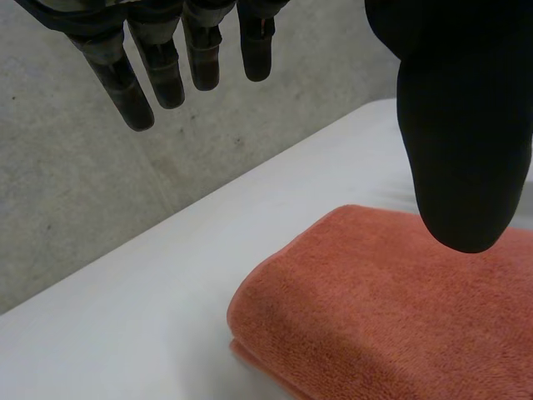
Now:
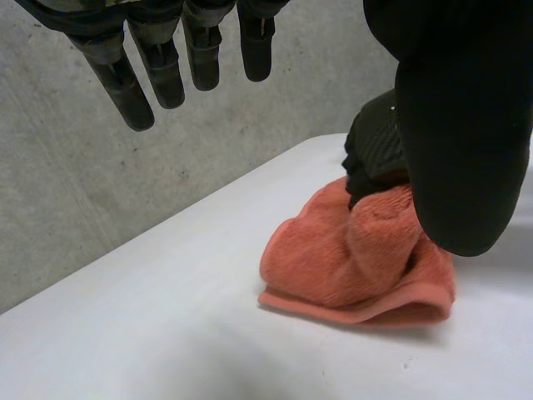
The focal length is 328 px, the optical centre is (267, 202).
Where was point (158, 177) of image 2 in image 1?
[215, 145]
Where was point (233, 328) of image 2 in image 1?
hidden
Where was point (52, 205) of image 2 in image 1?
[119, 171]
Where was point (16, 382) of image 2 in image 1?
[100, 327]
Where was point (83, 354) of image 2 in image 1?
[154, 309]
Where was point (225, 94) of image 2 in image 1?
[280, 58]
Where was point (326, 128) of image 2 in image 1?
[387, 92]
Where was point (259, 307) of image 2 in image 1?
hidden
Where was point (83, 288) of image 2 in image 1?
[149, 249]
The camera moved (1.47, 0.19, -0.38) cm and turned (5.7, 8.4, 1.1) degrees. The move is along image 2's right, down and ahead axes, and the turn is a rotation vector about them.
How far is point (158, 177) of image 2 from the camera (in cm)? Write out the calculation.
Match in image 1: (215, 145)
Lens distortion: small
With the camera's turn undone = (215, 145) rotated by (-5.7, -8.4, -1.1) degrees = (164, 178)
Shift in x = 164 − 158 = 6 px, too small to triangulate
Depth by eye ≈ 73.0 cm
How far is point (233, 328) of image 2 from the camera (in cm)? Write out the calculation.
Match in image 1: hidden, so can't triangulate
Depth by eye ≈ 32.5 cm
